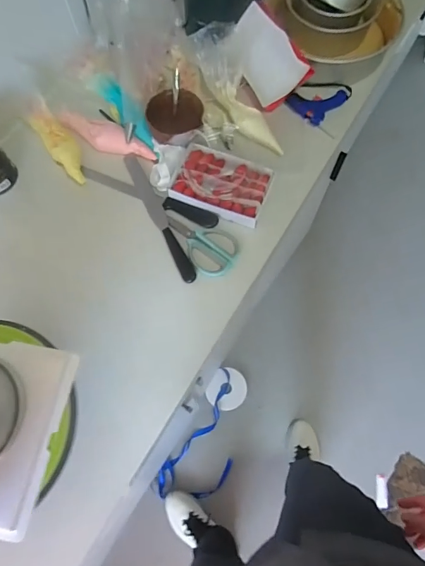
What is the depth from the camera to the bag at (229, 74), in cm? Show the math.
Opposite edges: (214, 22), (262, 146)
Physical size parallel to the image plane ≈ 28.2 cm
Size in pixels = √((262 - 214)² + (146 - 22)²) = 133 px
Focal length ≈ 400 px
Depth = focal length × physical size / size in pixels = 400 × 28.2 / 133 = 84.8 cm
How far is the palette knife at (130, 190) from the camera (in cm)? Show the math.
Opposite edges: (84, 176), (217, 224)
Physical size parallel to the image plane ≈ 28.6 cm
Size in pixels = √((217 - 84)² + (224 - 176)²) = 141 px
Depth = focal length × physical size / size in pixels = 400 × 28.6 / 141 = 81.1 cm
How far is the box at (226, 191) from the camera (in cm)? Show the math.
Opposite edges: (178, 169), (263, 202)
Physical size parallel to the image plane ≈ 18.3 cm
Size in pixels = √((263 - 178)² + (202 - 169)²) = 91 px
Depth = focal length × physical size / size in pixels = 400 × 18.3 / 91 = 80.4 cm
